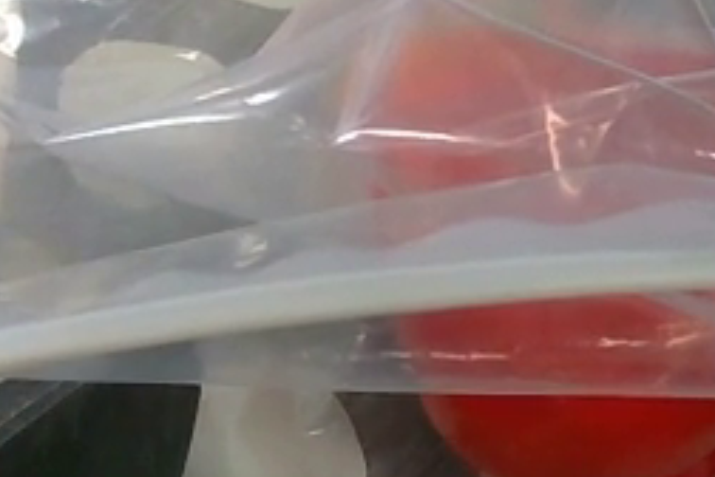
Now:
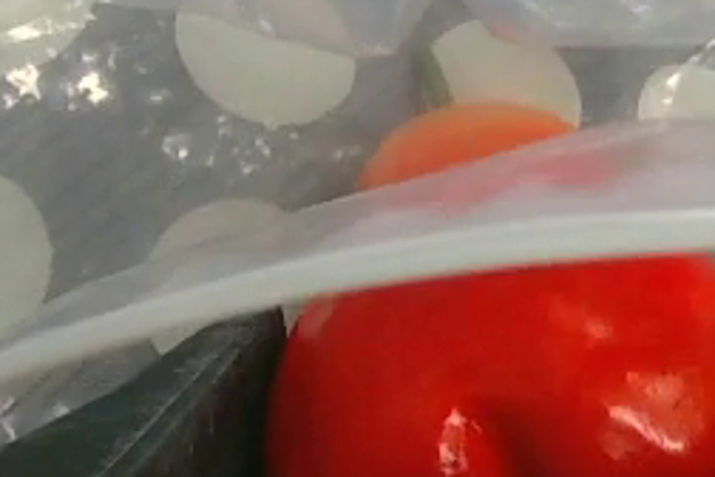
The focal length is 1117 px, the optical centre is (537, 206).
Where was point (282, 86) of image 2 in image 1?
hidden
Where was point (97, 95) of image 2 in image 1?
out of view
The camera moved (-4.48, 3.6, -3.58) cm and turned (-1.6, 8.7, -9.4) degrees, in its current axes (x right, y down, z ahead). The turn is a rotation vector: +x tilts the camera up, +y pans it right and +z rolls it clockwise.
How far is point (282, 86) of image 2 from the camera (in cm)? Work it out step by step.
In image 1: hidden, so can't triangulate
Depth by eye ≈ 17.6 cm
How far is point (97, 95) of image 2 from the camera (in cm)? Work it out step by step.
In image 1: out of view, so can't triangulate
Depth by eye ≈ 16.2 cm
